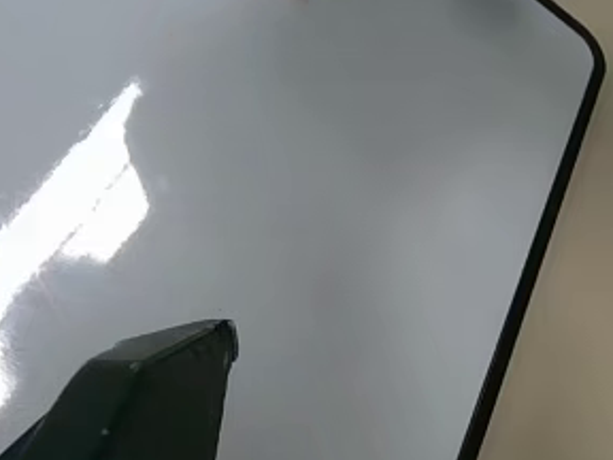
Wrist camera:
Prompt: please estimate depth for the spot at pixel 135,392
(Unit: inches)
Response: 3.0 inches

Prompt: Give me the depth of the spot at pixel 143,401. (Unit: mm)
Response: 76 millimetres

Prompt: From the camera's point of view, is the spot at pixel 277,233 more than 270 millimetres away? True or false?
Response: false

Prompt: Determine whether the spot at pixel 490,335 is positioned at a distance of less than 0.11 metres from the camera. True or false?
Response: false

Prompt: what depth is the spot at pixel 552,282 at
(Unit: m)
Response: 0.216 metres

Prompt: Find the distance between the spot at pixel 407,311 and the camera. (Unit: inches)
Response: 7.6 inches

